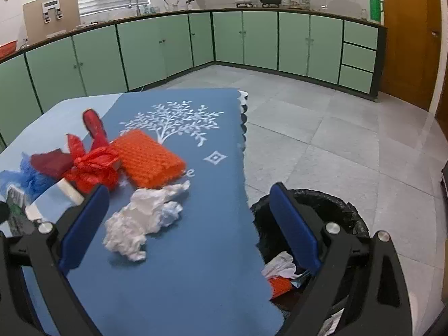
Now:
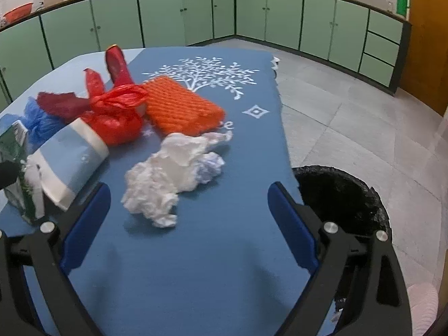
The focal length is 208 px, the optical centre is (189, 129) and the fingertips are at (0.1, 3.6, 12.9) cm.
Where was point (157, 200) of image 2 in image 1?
[129, 241]
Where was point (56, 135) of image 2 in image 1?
[47, 191]
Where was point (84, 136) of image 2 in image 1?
[68, 194]
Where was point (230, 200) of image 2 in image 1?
[188, 238]
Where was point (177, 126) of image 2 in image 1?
[144, 180]
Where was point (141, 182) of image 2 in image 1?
[116, 229]
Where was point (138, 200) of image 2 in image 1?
[114, 242]
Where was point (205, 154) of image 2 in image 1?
[165, 203]
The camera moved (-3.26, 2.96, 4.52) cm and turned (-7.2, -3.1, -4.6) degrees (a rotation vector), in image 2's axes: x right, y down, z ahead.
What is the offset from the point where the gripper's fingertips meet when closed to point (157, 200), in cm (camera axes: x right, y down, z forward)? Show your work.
In image 1: (129, 241)
Lens distortion: too large to triangulate
Depth ≈ 13.8 cm
Right of the camera ≈ -2.3 cm
Down from the camera ≈ 4.9 cm
From the fingertips = (right, down, depth) − fingertips = (-2.3, 4.9, 13.8) − (0.1, 3.6, 12.9) = (-2.4, 1.3, 0.9) cm
If I closed now, would that point be between the fingertips? maybe
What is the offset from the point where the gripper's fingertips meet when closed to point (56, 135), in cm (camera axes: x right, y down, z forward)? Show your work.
In image 1: (47, 191)
Lens distortion: too large to triangulate
Depth ≈ 17.8 cm
Right of the camera ≈ -13.4 cm
Down from the camera ≈ 0.6 cm
From the fingertips = (right, down, depth) − fingertips = (-13.4, 0.6, 17.8) − (0.1, 3.6, 12.9) = (-13.5, -3.0, 4.9) cm
If I closed now, would that point be between the fingertips? no
